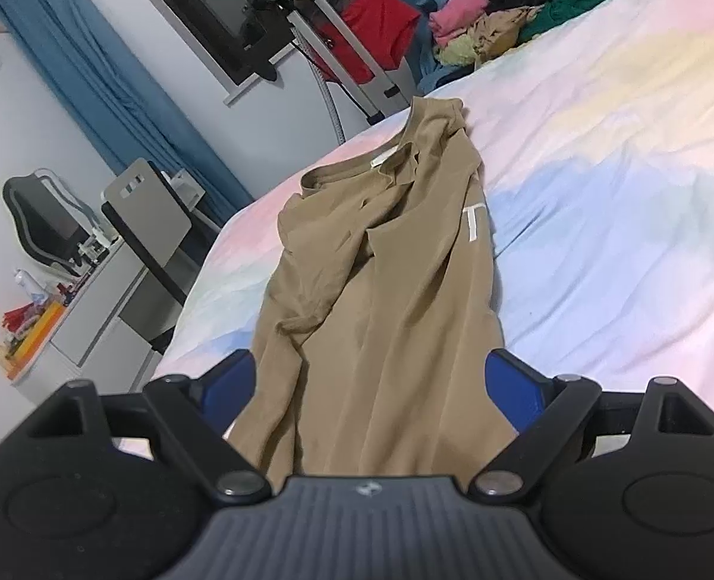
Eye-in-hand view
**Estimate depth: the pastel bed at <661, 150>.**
0.28 m

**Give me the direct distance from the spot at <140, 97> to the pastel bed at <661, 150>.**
2.11 m

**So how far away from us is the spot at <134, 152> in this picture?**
1.92 m

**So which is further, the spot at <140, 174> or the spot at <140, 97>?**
the spot at <140, 97>

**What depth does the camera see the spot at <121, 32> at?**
1.62 m

